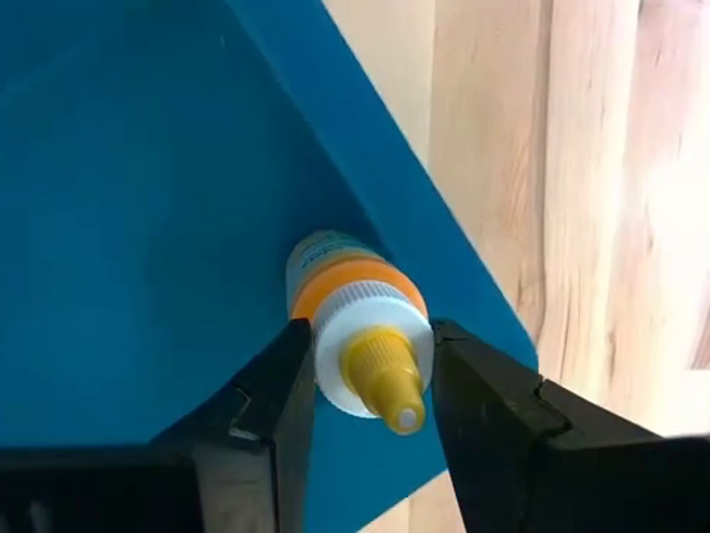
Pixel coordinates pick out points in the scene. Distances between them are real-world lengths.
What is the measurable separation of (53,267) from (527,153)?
19.0 centimetres

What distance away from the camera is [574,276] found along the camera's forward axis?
214 millimetres

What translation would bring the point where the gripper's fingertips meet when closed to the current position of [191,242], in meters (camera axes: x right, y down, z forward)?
(-0.068, -0.028, 0.073)

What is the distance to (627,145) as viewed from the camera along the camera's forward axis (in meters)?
0.209

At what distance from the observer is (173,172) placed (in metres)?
0.177

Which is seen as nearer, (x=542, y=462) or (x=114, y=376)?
(x=542, y=462)

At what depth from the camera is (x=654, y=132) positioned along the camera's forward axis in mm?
210

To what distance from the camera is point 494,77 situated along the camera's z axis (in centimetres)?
19.3

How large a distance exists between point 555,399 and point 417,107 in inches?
5.65

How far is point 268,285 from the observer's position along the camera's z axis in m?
0.190

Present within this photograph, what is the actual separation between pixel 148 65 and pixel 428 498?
21.2cm

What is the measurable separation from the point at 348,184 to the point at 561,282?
10.3 centimetres

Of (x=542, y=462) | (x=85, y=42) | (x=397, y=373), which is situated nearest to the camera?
(x=542, y=462)

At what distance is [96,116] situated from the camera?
0.169 metres

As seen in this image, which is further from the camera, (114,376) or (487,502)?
(114,376)

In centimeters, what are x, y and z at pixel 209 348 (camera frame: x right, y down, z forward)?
(-5.8, 3.3, 19.0)

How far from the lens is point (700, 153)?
21.5 centimetres

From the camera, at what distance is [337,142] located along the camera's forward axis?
0.181 m

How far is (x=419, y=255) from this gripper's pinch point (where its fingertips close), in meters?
0.086

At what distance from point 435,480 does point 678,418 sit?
122 millimetres

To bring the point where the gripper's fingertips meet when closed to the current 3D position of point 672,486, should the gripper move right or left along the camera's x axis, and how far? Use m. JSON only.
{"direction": "right", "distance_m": 0.022}

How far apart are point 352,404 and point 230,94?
126mm

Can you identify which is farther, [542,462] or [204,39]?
[204,39]

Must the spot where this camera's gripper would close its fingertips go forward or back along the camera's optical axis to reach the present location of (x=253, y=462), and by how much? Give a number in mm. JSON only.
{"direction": "back", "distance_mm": 58}

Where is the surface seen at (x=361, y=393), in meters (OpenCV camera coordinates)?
(0.001, 0.025, 0.097)

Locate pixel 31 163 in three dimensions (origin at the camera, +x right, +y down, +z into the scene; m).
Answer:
(-0.116, -0.037, 0.167)

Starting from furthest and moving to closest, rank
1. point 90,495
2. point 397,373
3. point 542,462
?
point 397,373, point 542,462, point 90,495
